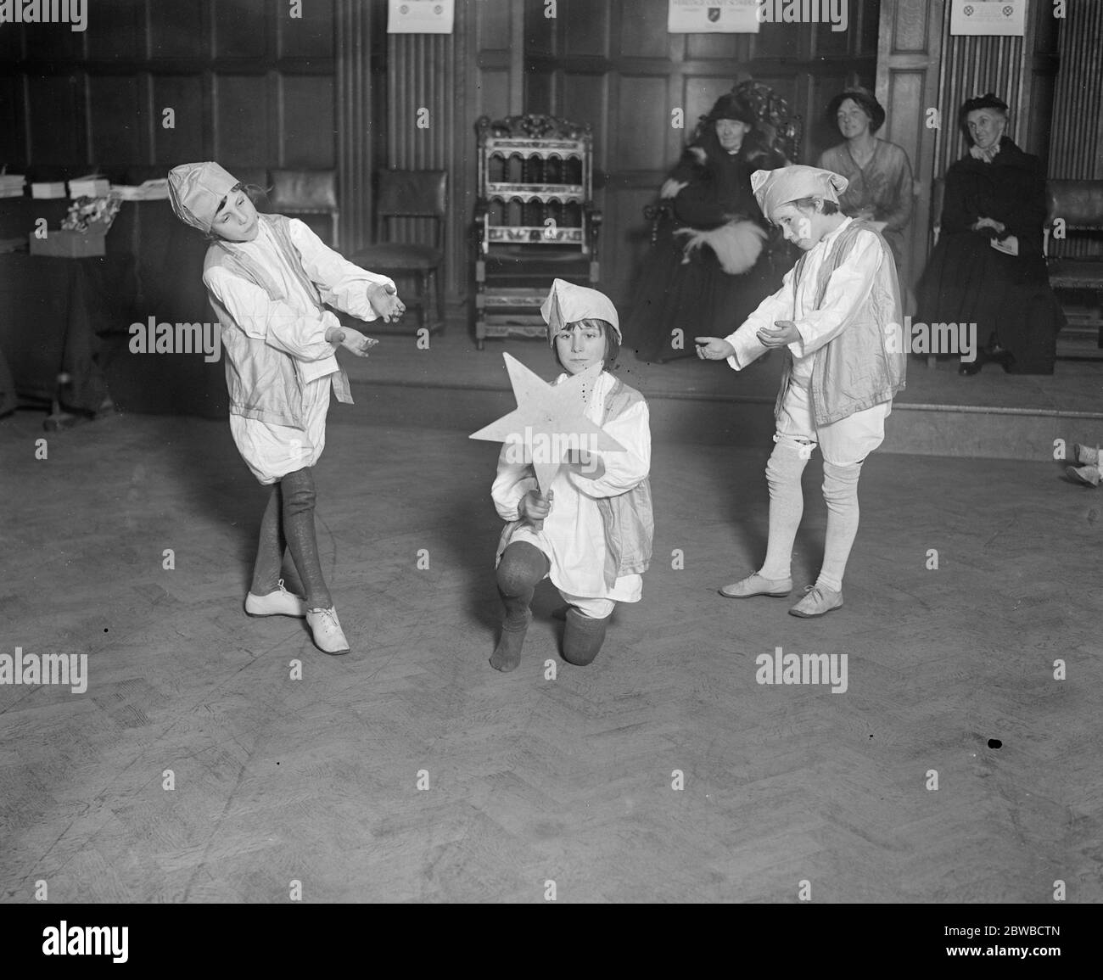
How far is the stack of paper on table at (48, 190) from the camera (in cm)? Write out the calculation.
Opposite edges: (30, 191), (66, 190)
Real size: about 18.4 cm
Size in pixels = sqrt((66 - 30)^2 + (191 - 190)^2) = 36 px
Focal length: about 1330 px
Depth = focal length * real size / size in pixels = 1330 * 18.4 / 36 = 679.8 cm
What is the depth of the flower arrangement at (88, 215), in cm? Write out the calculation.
Opposite edges: (60, 227), (122, 201)
Real size: about 31.7 cm
Size in pixels = sqrt((122 - 60)^2 + (227 - 201)^2) = 67 px
Depth = focal length * real size / size in pixels = 1330 * 31.7 / 67 = 629.3 cm
